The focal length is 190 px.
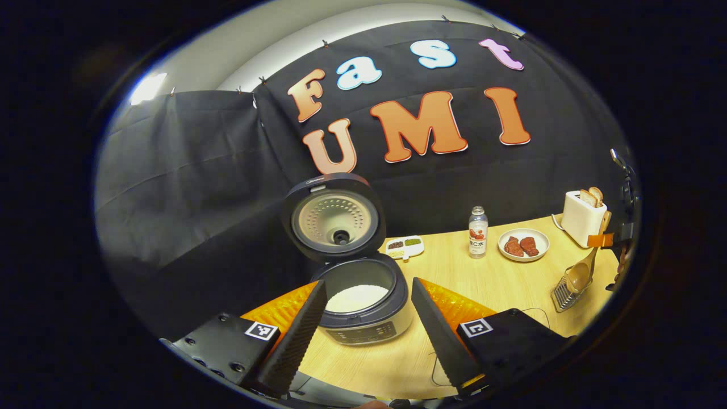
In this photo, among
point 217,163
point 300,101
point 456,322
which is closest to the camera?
point 456,322

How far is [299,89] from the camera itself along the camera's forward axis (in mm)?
796

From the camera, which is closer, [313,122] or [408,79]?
[408,79]

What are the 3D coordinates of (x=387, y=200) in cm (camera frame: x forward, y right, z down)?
(85.2, 11.1, -3.7)

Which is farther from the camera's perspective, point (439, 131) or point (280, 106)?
point (280, 106)

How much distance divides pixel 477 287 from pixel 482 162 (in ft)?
1.714

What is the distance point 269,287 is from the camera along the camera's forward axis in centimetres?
77.3

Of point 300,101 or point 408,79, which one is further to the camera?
point 300,101

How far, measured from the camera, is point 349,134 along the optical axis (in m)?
0.794

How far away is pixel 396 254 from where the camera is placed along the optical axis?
0.680 m

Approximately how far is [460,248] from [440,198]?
26.1 cm

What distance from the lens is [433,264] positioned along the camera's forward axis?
557mm

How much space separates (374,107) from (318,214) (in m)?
0.604

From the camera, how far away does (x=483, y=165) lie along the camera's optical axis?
591 mm

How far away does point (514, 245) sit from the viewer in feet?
1.501

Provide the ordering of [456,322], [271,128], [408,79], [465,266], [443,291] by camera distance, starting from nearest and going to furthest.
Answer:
[456,322]
[443,291]
[465,266]
[408,79]
[271,128]

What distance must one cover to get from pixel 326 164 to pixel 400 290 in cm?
80.8

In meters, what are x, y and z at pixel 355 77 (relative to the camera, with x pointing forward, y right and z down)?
(0.649, -0.037, -0.693)

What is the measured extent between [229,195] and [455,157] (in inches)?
39.84

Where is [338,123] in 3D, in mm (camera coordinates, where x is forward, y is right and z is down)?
(790, -123, -460)

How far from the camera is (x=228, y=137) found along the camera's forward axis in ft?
2.378

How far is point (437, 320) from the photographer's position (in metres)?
0.076

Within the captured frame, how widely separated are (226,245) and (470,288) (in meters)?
0.920
